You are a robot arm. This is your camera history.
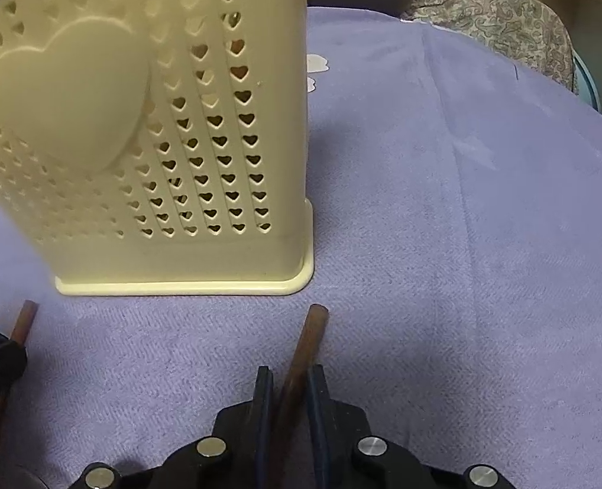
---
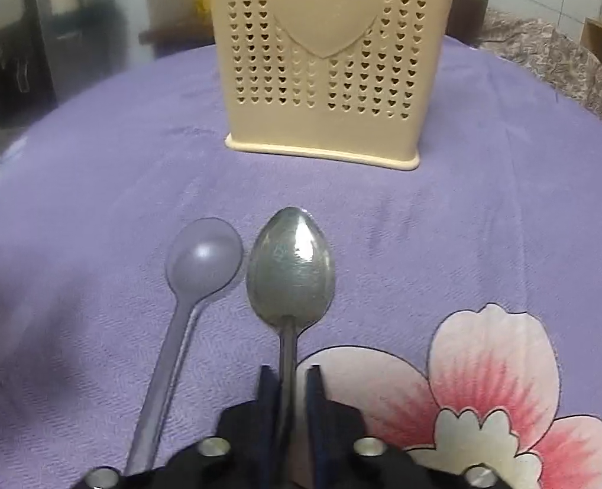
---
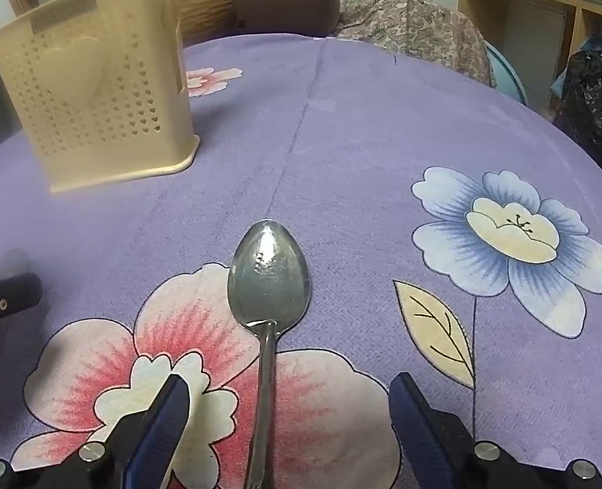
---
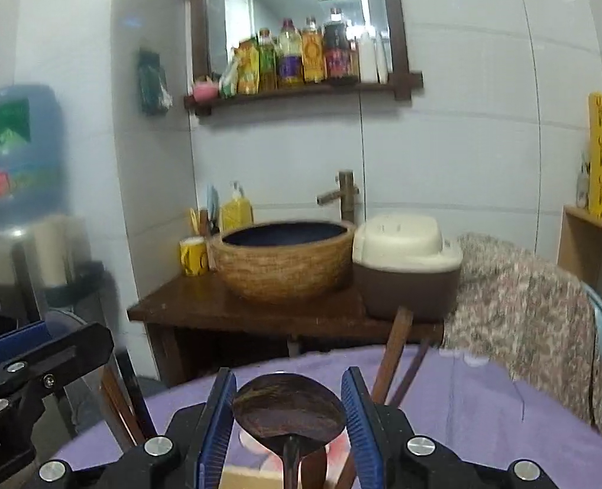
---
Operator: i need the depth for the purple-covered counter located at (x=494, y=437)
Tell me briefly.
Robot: 0.361 m from the camera.
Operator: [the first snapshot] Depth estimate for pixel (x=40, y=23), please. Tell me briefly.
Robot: Depth: 0.062 m.
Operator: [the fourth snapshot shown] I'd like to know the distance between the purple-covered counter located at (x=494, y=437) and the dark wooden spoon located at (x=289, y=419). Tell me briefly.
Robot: Approximately 0.392 m.
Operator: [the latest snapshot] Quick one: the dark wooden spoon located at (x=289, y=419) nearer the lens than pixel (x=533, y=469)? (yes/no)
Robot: no
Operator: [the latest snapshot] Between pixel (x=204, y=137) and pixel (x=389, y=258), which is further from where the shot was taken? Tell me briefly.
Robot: Pixel (x=204, y=137), by depth.
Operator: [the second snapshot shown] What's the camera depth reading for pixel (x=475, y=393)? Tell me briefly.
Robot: It's roughly 0.120 m from the lens.
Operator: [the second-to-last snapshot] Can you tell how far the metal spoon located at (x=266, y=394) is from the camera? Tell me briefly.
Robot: I'd estimate 0.127 m.
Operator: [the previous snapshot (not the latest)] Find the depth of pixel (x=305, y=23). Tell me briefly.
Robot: The depth is 0.683 m.
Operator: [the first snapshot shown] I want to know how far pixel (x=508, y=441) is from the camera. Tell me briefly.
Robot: Pixel (x=508, y=441) sits about 0.102 m away.
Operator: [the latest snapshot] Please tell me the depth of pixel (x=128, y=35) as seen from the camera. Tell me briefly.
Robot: The camera is 0.835 m from pixel (x=128, y=35).
